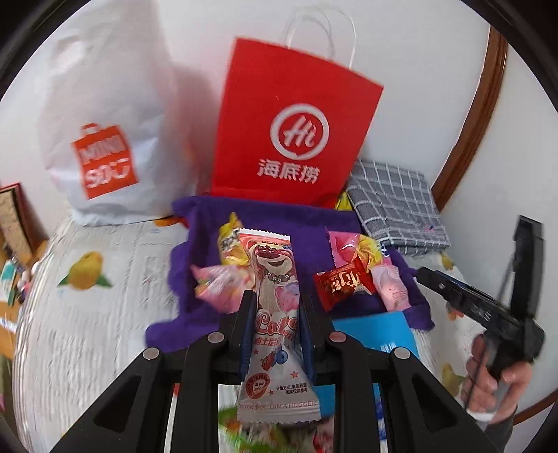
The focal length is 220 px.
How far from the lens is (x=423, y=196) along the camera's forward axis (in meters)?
0.481

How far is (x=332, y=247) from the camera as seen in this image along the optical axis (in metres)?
0.301

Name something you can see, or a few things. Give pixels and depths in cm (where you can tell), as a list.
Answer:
- bare patterned tabletop (87,314)
- long bear-print snack packet (276,307): 10.5 cm
- purple towel (279,216): 34.2 cm
- red paper bag (293,122): 25.5 cm

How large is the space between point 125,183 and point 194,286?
16.2 cm

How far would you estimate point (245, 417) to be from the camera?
0.072 metres

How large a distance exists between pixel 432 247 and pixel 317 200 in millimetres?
308

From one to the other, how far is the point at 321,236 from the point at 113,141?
338 mm

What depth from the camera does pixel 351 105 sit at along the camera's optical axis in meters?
0.247

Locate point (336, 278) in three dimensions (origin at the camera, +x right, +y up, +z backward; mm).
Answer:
(77, -45, -257)

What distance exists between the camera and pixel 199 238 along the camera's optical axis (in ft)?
0.852

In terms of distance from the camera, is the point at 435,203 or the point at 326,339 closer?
the point at 326,339

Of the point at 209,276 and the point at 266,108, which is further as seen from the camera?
the point at 266,108

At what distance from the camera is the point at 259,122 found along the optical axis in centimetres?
24.8

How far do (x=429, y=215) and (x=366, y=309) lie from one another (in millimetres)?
401

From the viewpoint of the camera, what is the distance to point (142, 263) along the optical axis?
235 mm

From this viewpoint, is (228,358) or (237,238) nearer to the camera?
(228,358)

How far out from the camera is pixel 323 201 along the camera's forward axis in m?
0.370

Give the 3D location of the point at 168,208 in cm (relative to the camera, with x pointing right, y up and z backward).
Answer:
(-15.7, 4.9, -28.9)
